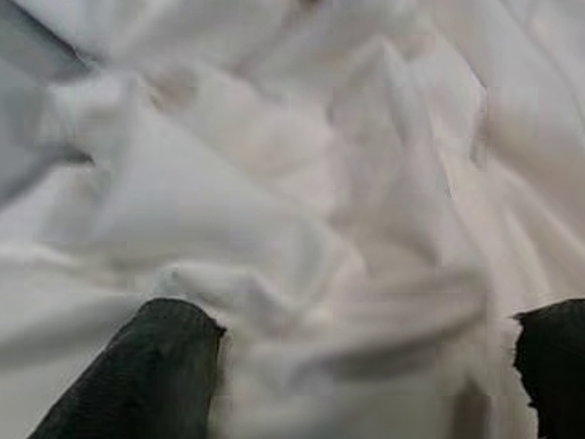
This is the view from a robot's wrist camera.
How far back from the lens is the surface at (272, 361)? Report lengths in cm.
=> roughly 10.2 cm
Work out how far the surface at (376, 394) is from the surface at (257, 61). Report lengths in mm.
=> roughly 77 mm
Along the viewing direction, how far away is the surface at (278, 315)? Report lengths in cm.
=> roughly 10.5 cm
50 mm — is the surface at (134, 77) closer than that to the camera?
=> no
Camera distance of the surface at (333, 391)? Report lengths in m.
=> roughly 0.098 m
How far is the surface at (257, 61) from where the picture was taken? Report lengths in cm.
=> roughly 14.1 cm
